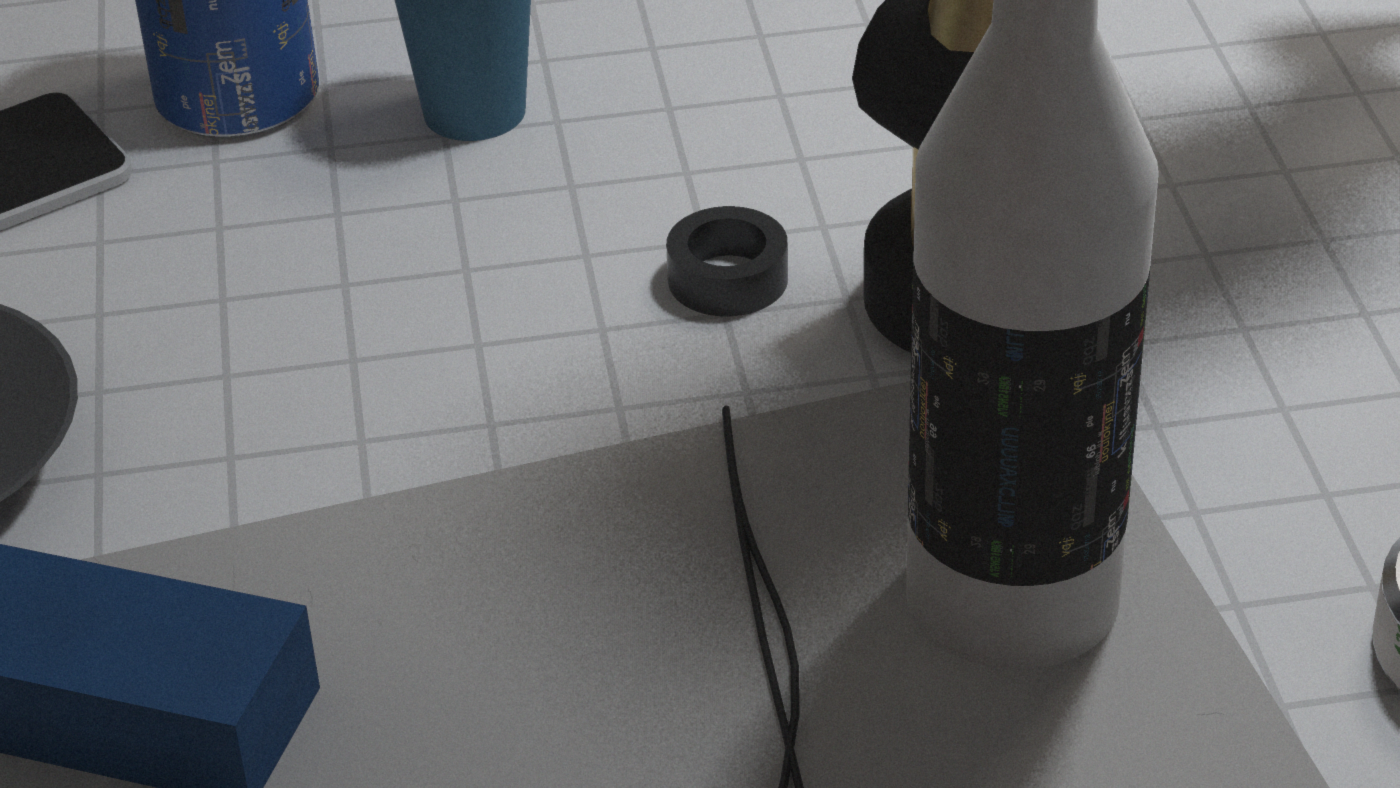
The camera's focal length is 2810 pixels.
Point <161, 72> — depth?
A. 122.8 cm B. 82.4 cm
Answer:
A
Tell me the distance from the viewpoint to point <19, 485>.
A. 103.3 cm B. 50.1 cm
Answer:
A
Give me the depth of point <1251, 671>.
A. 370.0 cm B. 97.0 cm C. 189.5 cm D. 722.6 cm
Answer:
B
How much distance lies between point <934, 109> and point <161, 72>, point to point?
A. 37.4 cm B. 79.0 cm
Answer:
A
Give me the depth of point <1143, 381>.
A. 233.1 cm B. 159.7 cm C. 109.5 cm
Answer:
C
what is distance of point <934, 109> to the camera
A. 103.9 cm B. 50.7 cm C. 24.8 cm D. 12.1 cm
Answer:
A
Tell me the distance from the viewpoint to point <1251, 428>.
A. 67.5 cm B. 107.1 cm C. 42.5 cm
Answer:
B
